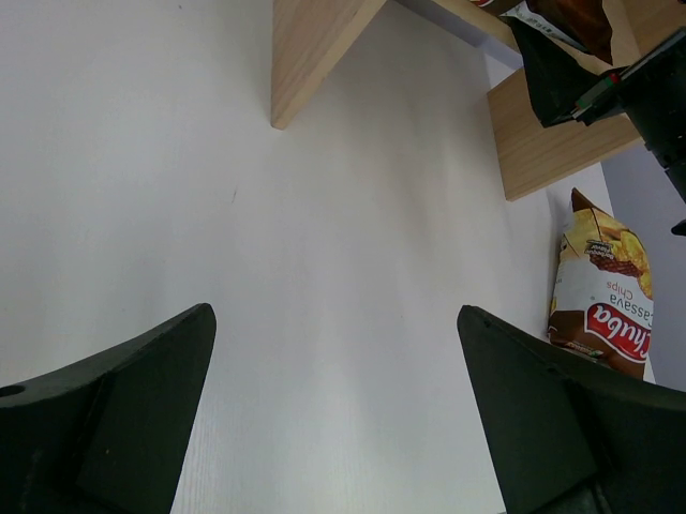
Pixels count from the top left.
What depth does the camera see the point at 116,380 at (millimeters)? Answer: Looks like 83 millimeters.
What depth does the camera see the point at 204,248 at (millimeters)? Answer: Looks like 365 millimeters.
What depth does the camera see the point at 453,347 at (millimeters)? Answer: Looks like 493 millimeters.
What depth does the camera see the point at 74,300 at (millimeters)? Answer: Looks like 302 millimeters.
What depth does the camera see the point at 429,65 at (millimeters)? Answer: Looks like 629 millimeters.
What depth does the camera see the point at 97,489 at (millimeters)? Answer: Looks like 77 millimeters.
